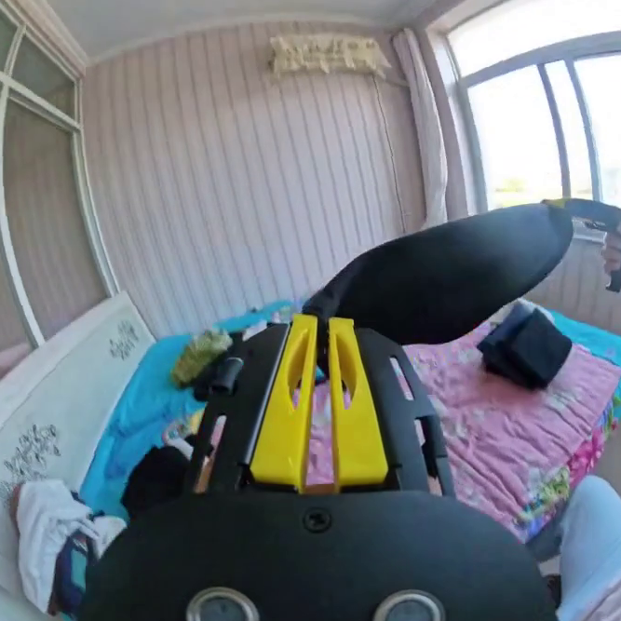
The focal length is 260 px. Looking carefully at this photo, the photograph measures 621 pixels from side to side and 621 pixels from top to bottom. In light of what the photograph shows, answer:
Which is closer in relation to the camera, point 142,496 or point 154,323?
point 142,496

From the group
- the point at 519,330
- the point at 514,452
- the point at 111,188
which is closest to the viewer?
the point at 514,452

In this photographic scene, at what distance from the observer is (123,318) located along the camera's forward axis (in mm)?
2208

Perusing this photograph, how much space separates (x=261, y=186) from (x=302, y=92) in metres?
1.270

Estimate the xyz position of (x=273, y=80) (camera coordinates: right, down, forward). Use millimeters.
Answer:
(-472, -2624, 2307)

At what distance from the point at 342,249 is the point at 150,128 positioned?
8.725 ft

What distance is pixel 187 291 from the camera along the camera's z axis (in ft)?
9.064

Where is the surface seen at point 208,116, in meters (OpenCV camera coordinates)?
(-1.142, -2.089, 2.277)

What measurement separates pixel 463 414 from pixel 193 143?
3.266 metres

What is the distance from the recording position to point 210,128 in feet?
7.640

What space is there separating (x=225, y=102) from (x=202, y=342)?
2.538m

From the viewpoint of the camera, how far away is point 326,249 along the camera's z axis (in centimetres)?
309.0

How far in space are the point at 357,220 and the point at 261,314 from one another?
162.8 centimetres

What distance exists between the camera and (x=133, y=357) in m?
2.123

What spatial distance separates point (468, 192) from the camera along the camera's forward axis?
2719mm

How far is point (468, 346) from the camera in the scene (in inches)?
56.73

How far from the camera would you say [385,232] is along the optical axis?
3208mm

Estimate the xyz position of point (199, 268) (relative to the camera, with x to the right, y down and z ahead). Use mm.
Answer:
(-1225, -460, 2737)

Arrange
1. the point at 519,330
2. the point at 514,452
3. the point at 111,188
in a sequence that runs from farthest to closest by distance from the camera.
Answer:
1. the point at 111,188
2. the point at 519,330
3. the point at 514,452

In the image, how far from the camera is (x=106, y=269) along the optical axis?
228.3cm

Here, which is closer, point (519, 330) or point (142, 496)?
point (142, 496)

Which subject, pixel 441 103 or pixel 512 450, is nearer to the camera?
pixel 512 450

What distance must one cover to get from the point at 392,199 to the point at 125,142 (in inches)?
128.81
